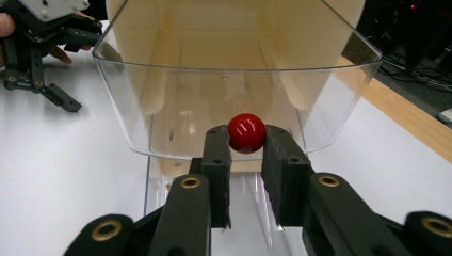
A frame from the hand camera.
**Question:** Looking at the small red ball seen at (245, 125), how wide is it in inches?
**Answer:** ~0.6 inches.

